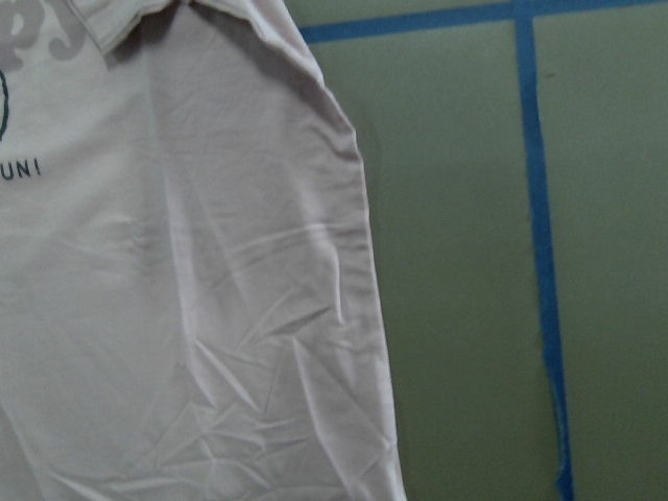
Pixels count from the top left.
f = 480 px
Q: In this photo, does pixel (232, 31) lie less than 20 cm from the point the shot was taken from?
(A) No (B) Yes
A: (A) No
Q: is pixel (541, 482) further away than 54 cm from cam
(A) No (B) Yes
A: (A) No
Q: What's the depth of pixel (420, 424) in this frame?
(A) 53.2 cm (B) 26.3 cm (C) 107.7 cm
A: (B) 26.3 cm
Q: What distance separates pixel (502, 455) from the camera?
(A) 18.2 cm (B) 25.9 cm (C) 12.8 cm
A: (B) 25.9 cm
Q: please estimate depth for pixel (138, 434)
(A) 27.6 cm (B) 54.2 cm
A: (A) 27.6 cm
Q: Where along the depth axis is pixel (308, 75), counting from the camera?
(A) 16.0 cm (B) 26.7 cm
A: (B) 26.7 cm
